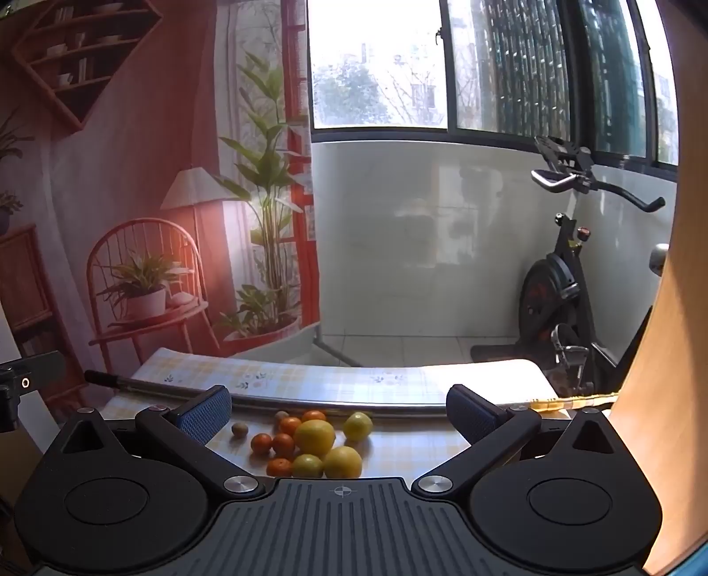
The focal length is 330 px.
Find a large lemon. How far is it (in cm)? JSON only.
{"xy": [313, 437], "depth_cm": 46.7}
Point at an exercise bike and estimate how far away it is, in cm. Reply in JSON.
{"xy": [556, 328], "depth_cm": 80.8}
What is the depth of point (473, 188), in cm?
135.7
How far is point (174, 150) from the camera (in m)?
0.866
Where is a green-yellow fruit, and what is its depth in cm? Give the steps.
Position in the image: (357, 426)
Edges: (346, 438), (368, 416)
Size in the image = sqrt((368 - 346)**2 + (438 - 416)**2) = 31 px
Actual size ~ 4.9 cm
Distance from the camera = focal length * actual size / size in the image = 330 * 4.9 / 31 = 52.2 cm
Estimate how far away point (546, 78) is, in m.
1.193
